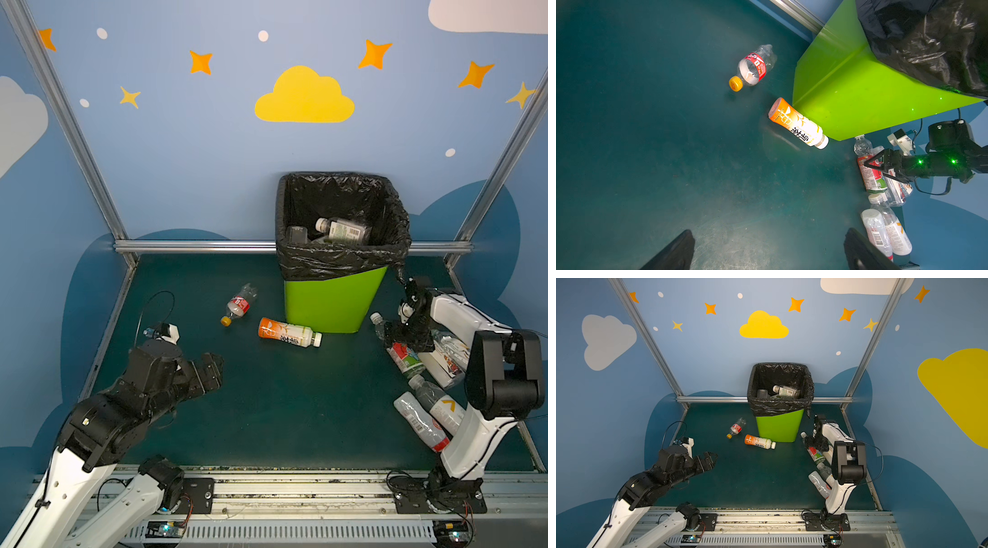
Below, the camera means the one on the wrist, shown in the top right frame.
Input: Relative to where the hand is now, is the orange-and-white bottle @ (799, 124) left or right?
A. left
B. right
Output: B. right
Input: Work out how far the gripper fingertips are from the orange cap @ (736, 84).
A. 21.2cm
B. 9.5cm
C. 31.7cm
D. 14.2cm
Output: C. 31.7cm
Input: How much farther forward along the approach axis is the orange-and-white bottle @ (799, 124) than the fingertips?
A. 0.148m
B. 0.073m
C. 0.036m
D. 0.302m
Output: D. 0.302m
